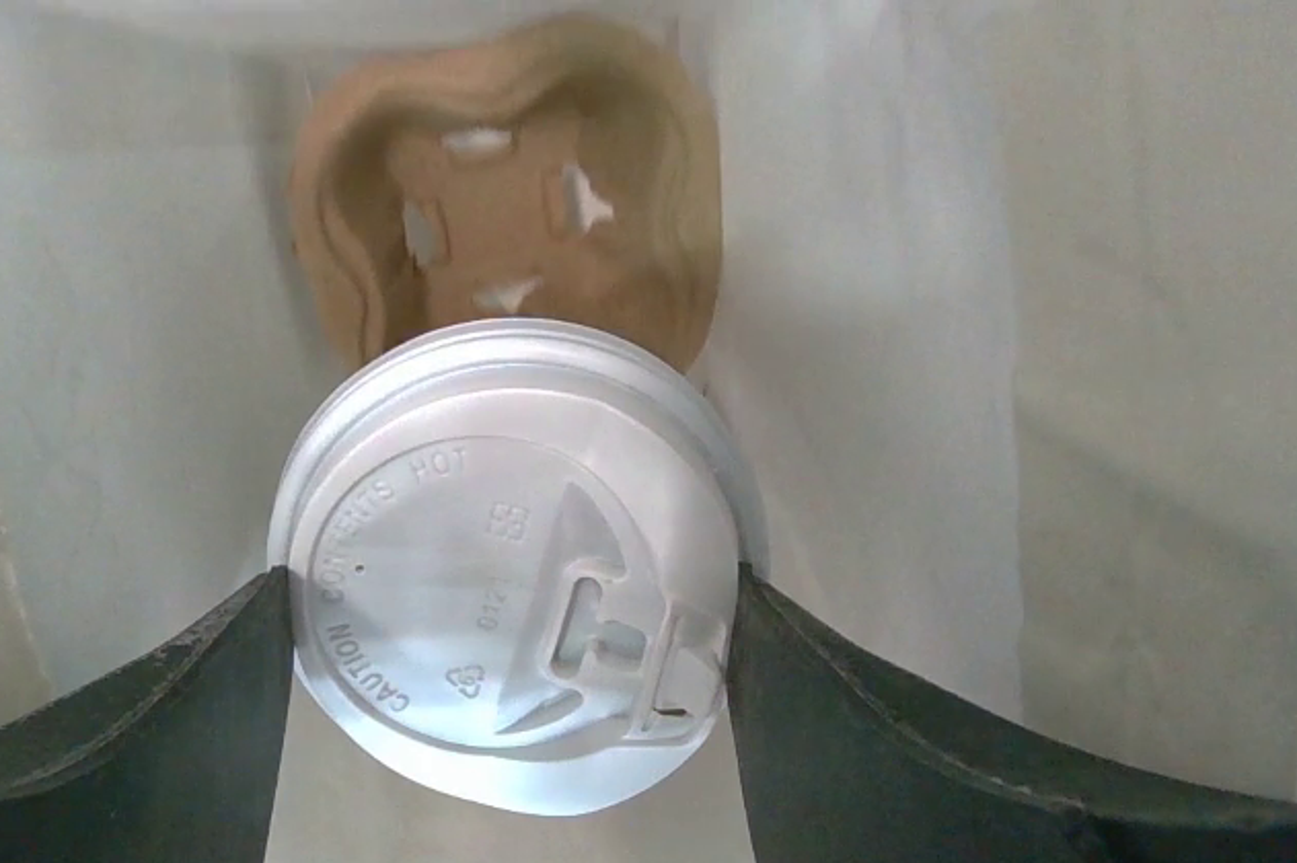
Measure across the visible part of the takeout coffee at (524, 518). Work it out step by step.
True size: about 8.4 cm
Opposite edges: (445, 791), (581, 328)
Apparent size = sqrt((581 - 445)^2 + (791 - 328)^2) = 483 px
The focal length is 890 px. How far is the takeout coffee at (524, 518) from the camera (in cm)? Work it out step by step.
Depth = focal length * true size / apparent size = 890 * 8.4 / 483 = 15.5 cm
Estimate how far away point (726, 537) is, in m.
0.14
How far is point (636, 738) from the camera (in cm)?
15.2
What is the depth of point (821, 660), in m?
0.10
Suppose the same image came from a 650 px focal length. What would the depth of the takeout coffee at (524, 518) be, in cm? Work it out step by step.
Depth = focal length * true size / apparent size = 650 * 8.4 / 483 = 11.3 cm
